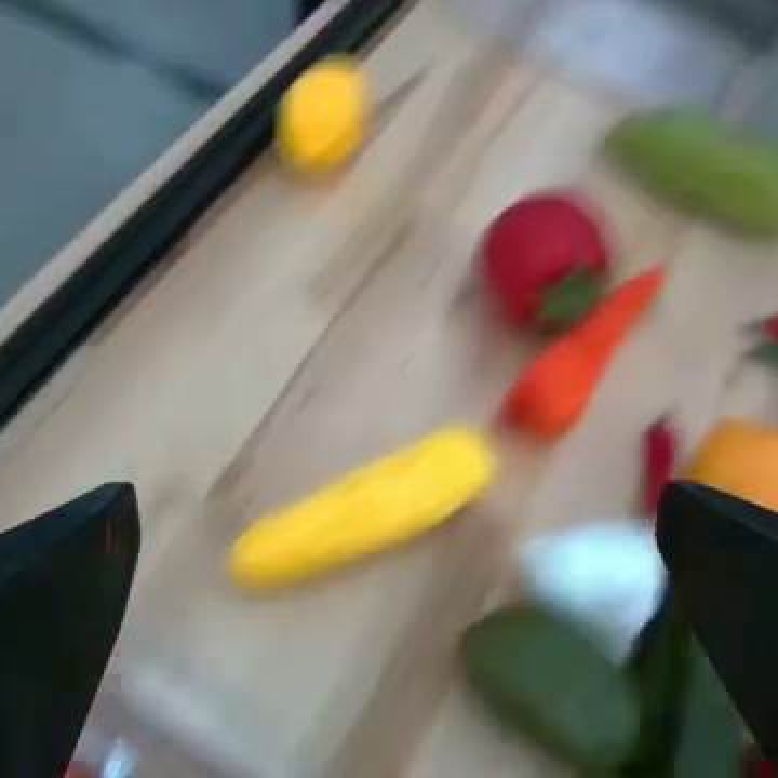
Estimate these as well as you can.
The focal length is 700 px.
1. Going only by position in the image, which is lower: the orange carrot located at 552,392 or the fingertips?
The fingertips.
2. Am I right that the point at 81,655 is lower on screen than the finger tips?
Yes.
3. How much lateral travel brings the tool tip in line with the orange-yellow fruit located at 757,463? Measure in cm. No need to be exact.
Right by 18 cm.
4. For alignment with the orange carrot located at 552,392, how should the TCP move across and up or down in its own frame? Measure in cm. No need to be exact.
Right by 9 cm, down by 5 cm.
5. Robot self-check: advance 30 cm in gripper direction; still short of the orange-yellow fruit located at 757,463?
No.
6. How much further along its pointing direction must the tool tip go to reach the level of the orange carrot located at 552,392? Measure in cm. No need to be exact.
21 cm.
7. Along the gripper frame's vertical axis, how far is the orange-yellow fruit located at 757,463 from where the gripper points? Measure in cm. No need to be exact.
Down by 8 cm.
